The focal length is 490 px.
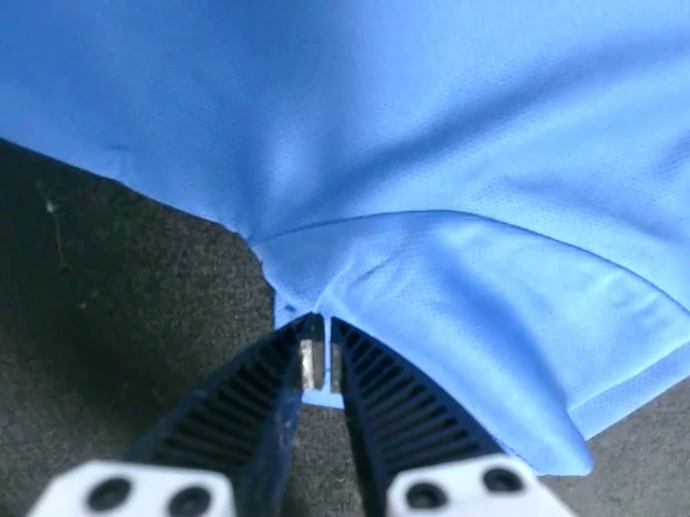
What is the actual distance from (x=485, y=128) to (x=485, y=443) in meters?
0.084

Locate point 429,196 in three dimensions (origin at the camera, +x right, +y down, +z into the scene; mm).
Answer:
(26, -16, 142)

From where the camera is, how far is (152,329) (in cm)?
17.4

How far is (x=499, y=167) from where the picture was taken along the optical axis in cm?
13.9

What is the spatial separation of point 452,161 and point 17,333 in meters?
0.163

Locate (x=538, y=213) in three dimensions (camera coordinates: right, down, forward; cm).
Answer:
(5.8, -1.1, 14.4)

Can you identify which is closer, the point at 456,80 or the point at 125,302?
the point at 456,80

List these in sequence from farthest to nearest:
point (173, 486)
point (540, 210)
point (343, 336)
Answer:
point (540, 210), point (343, 336), point (173, 486)

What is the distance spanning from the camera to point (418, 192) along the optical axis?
0.140m

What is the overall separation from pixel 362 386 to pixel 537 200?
80mm

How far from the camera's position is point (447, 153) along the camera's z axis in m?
0.136

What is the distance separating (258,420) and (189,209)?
0.078m

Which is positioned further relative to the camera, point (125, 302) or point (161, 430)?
point (125, 302)

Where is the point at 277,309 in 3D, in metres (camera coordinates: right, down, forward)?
(-0.021, 0.020, 0.164)

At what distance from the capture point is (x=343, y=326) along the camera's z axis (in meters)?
0.123

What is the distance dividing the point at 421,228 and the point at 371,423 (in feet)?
0.224

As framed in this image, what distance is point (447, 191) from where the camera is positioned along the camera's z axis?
14.1 centimetres

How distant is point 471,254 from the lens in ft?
0.486

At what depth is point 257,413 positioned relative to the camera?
3.62 inches

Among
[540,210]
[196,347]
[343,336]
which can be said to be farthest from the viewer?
[196,347]

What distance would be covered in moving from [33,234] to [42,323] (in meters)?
0.035

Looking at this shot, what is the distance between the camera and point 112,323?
174 millimetres

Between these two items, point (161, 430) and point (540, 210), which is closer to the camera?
point (161, 430)
